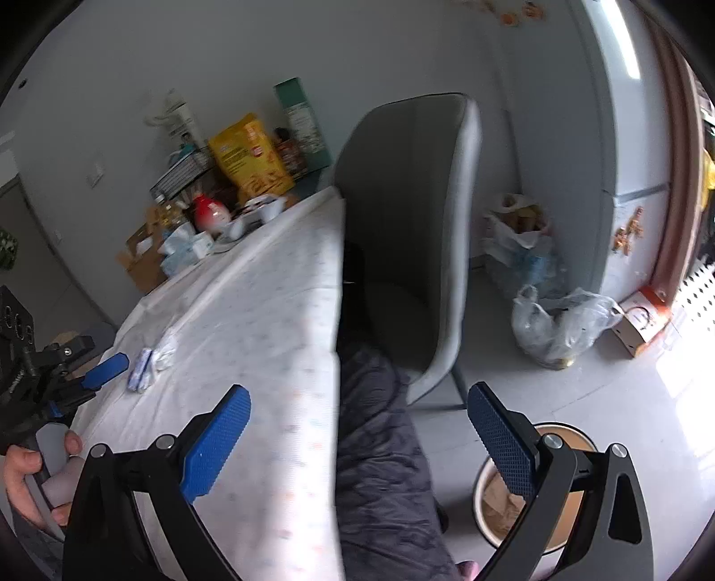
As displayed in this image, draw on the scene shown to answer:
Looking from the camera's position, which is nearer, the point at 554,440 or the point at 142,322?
the point at 554,440

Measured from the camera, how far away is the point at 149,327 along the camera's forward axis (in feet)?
1.522

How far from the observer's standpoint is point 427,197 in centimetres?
41.0

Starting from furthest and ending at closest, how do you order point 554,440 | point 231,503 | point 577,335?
point 577,335, point 231,503, point 554,440

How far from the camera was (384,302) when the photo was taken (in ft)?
2.253

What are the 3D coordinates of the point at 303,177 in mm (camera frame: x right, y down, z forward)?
(-184, -439, 846)

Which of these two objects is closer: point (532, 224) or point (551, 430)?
point (551, 430)

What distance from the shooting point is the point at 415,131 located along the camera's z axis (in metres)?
0.444

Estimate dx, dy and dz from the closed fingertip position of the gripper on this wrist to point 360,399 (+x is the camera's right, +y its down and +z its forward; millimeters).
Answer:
(3, 111, 294)

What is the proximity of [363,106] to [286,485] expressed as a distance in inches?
40.84

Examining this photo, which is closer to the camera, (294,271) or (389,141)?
(294,271)

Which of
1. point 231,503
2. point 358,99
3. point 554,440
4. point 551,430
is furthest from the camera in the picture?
point 358,99

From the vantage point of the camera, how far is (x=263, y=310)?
1.081 ft

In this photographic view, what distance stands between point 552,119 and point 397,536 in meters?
1.049

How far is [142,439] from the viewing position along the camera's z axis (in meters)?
0.240

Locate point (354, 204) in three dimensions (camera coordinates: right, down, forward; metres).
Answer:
(-0.007, -0.255, 0.650)

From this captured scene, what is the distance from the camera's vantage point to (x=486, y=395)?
0.308 ft

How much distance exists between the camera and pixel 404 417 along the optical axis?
40.2 cm

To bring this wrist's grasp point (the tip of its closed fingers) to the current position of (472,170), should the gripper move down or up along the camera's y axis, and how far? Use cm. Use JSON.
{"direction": "up", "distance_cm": 22.2}

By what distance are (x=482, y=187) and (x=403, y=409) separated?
0.969m

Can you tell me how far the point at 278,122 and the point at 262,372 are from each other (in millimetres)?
936

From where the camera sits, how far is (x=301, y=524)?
5.76 inches

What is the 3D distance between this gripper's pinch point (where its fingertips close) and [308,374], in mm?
120

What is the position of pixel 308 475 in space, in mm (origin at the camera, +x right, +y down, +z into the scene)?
(-37, 127, 177)

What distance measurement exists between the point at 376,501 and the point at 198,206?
0.817 metres

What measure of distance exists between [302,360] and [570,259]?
1.011 meters

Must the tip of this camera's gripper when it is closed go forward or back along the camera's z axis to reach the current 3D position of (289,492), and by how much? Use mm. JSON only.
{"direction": "forward", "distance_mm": 32}
